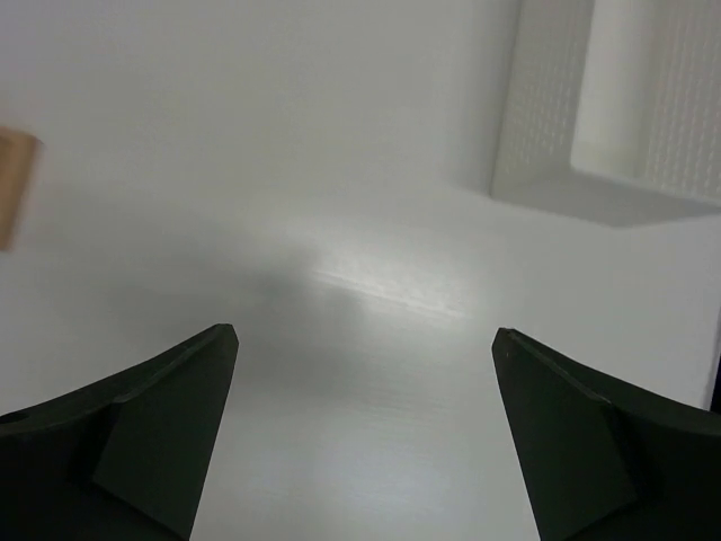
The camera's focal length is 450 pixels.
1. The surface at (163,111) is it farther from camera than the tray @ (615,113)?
No
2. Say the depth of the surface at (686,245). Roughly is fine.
36 centimetres
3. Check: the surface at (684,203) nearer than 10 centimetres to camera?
No
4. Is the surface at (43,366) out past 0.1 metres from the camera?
Yes
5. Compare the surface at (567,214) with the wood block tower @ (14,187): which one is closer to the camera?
The wood block tower @ (14,187)
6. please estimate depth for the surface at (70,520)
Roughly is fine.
7 centimetres
